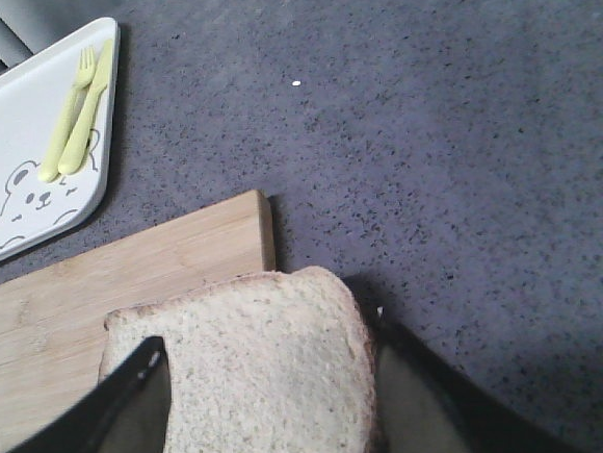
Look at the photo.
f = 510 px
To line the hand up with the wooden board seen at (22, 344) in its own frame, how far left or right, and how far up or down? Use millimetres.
Go 155 millimetres to the left and 107 millimetres down.

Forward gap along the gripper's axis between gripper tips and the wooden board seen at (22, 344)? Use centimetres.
Roughly 17.3 centimetres ahead of the tips.

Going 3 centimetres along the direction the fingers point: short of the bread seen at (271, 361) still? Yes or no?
Yes

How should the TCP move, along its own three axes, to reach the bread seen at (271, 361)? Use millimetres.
The hand-frame displacement from the fingertips to the bread seen at (271, 361) is 2 millimetres to the left, 57 millimetres down and 83 millimetres forward.

